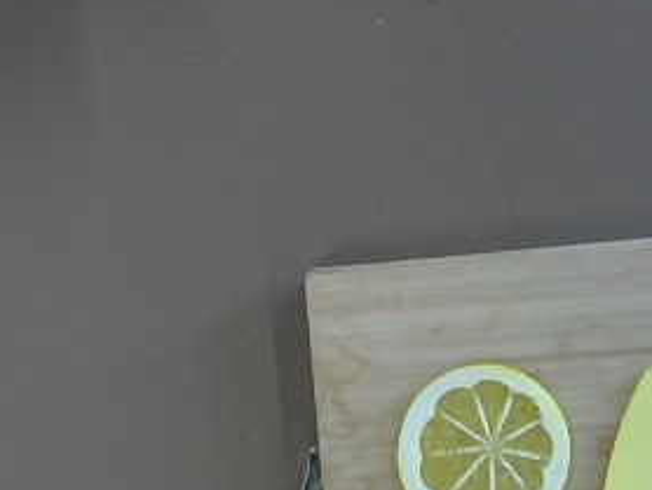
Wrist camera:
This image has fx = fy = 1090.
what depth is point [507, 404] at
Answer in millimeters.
356
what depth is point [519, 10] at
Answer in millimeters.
402
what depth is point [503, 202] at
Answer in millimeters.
394
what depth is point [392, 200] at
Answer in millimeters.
392
